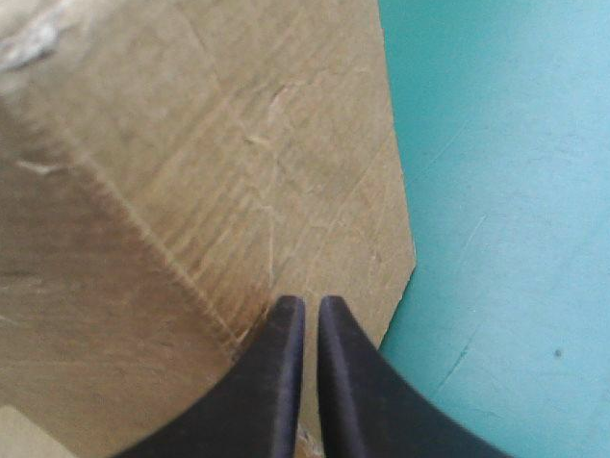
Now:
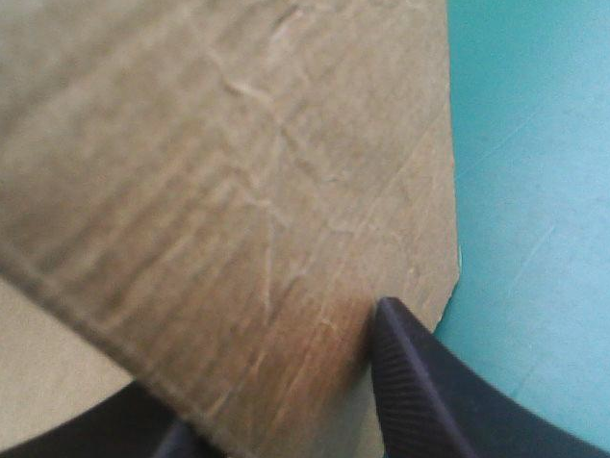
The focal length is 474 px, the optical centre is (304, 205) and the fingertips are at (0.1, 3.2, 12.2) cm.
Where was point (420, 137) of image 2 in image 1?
[373, 157]
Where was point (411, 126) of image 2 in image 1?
[365, 150]
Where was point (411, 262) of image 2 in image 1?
[373, 250]
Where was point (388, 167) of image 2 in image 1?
[349, 180]
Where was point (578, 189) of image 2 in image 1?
[499, 186]
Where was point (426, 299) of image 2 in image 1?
[388, 281]
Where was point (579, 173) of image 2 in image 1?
[499, 174]
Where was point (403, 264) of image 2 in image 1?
[367, 252]
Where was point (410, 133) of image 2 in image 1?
[365, 155]
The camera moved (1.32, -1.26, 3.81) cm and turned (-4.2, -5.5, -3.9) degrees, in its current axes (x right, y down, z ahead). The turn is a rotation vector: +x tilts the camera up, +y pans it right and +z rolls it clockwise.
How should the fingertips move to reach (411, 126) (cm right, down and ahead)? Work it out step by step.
Same point in image 1: (365, 150)
Lens distortion: small
Corrected for the turn = (365, 150) rotated by (4.2, 5.5, 3.9) degrees = (418, 119)
Parallax in x = 418 - 411 = 7 px, too small to triangulate
Depth by eye ≈ 11.8 cm
Right of the camera = (x - centre x) × depth / focal length = (411 - 304) × 11.8 / 474 = 2.7 cm
Down from the camera = (y - centre y) × depth / focal length = (126 - 205) × 11.8 / 474 = -2.0 cm
Offset = (right, down, depth) - fingertips = (2.7, -2.0, 11.8) - (0.1, 3.2, 12.2) = (2.6, -5.2, -0.4) cm
Between the fingers? no
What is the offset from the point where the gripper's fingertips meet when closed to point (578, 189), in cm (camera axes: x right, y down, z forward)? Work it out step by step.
Same point in image 1: (499, 186)
Lens distortion: small
Corrected for the turn = (499, 186) rotated by (4.2, 5.5, 3.9) degrees = (558, 165)
Parallax in y = 165 - 189 = -24 px
Pixels from centre = 165 - 205 = -40 px
Depth = (focal length × move down - pixels from centre × move ahead) / parallax = (474 × (-1.26) - (-40) × 3.81) / (-24) = (-597.24 - (-152.4)) / (-24) = -444.84 / (-24) = 18.5 cm
Right of the camera = (x - centre x) × depth / focal length = (578 - 304) × 18.5 / 474 = 10.7 cm
Down from the camera = (y - centre y) × depth / focal length = (189 - 205) × 18.5 / 474 = -0.6 cm
Offset = (right, down, depth) - fingertips = (10.7, -0.6, 18.5) - (0.1, 3.2, 12.2) = (10.6, -3.8, 6.3) cm
Between the fingers? no
